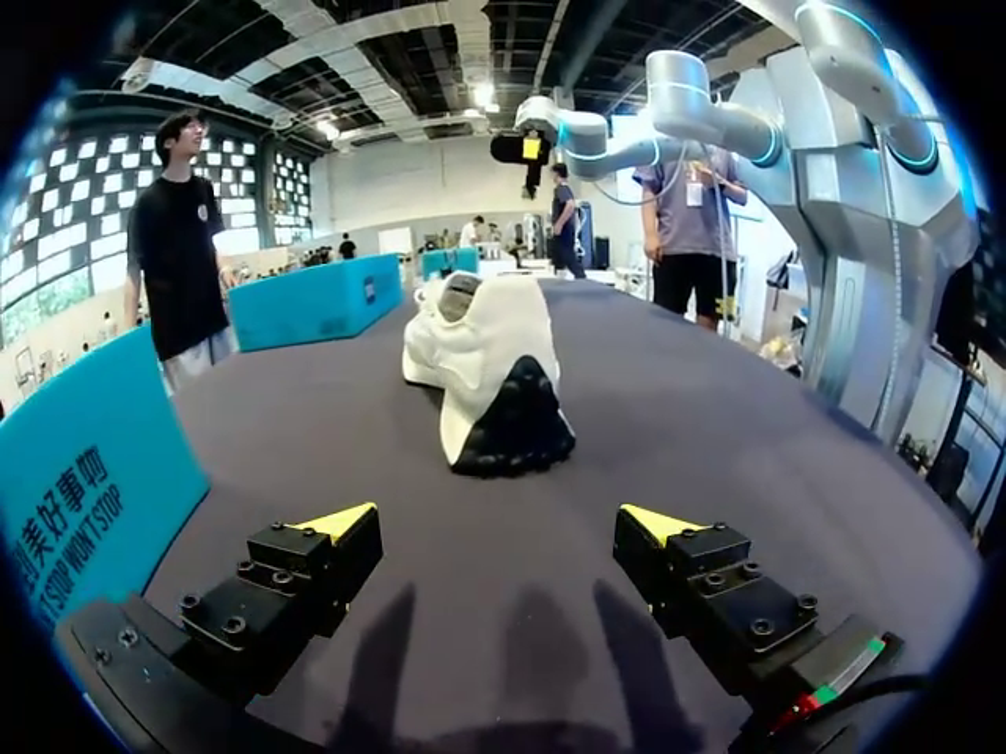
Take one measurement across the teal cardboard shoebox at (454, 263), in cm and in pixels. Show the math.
Real span ≈ 29.9 cm
Edge pixels: (421, 265), (478, 262)
Span in pixels = sqrt((478 - 421)^2 + (265 - 262)^2) = 57 px
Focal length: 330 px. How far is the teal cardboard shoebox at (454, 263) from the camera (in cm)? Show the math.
Depth = focal length * real span / span in pixels = 330 * 29.9 / 57 = 173.1 cm
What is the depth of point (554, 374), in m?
0.20
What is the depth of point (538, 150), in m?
0.44
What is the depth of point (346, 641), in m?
0.10
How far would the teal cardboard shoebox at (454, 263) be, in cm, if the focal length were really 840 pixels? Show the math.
Depth = focal length * real span / span in pixels = 840 * 29.9 / 57 = 440.6 cm
